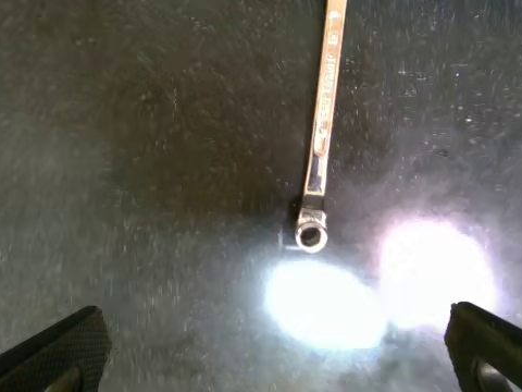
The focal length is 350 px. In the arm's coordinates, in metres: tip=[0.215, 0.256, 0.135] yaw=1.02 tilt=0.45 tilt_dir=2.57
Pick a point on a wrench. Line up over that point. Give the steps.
Wrench: pixel (321, 120)
Going straight down, the gripper lands at: (281, 248)
Error right in the image ≈ 0.024 m
Error up in the image ≈ 0.081 m
Image right, in the arm's axes = (cos(yaw), sin(yaw)) = (cos(1.02), sin(1.02)) = (0.523, 0.852)
Image up, in the arm's axes = (-sin(yaw), cos(yaw)) = (-0.852, 0.523)
Move = error right × image right + error up × image up = 0.024 × (0.523, 0.852) + 0.081 × (-0.852, 0.523) = (-0.056, 0.063) m
New position = tip + move = (0.215, 0.256) + (-0.056, 0.063) = (0.159, 0.319) m
Length of the move = √((-0.056)² + 0.063²) = 0.084 m
Lined up already (within 0.02 m)? 0.084 ≥ 0.02, so no
